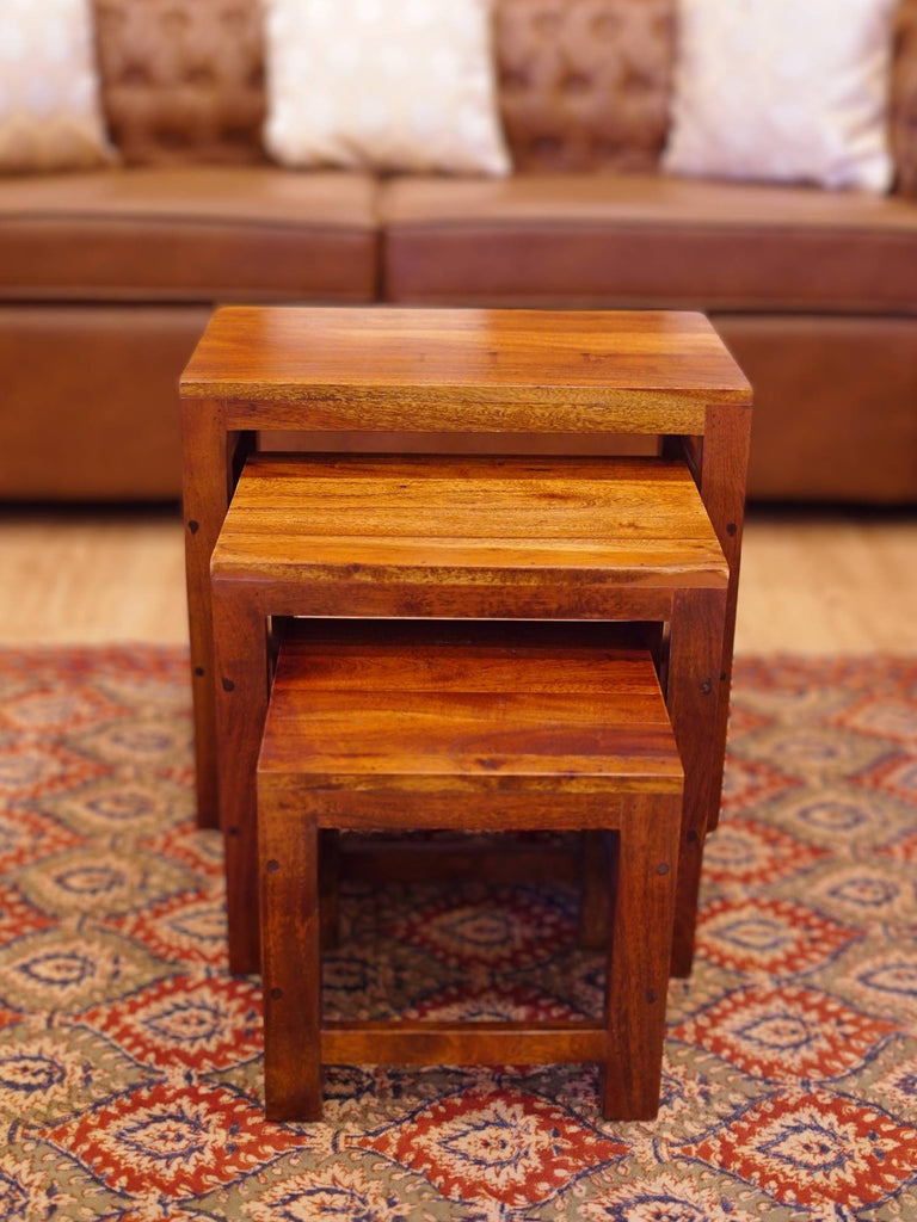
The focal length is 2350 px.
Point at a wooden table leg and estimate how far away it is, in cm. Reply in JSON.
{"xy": [728, 537], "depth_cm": 215.7}
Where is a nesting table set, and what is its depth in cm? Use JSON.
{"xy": [463, 637], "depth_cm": 207.1}
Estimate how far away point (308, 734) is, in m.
1.926
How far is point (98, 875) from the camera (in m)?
2.349
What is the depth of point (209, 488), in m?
2.159
